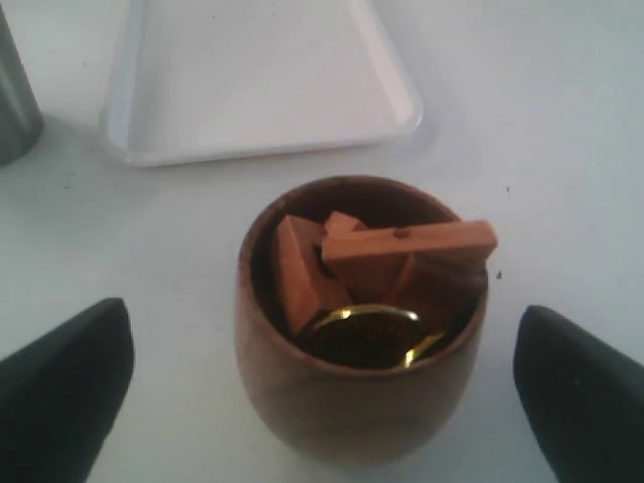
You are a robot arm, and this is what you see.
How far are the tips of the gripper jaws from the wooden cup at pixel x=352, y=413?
I estimate 1.4 centimeters.
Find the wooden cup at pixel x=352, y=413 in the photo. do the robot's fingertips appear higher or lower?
In the photo, the robot's fingertips appear higher than the wooden cup at pixel x=352, y=413.
